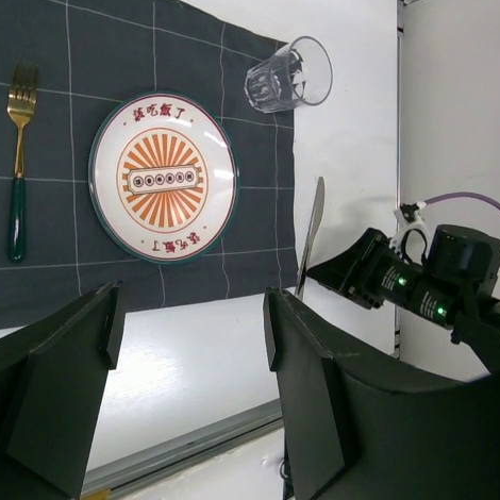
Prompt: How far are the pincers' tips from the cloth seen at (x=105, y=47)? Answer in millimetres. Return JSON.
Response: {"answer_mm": 394}

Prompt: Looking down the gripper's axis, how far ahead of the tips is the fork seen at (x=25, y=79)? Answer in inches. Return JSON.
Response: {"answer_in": 11.7}

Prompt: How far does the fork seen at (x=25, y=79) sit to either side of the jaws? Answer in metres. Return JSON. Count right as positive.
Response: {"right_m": -0.174}

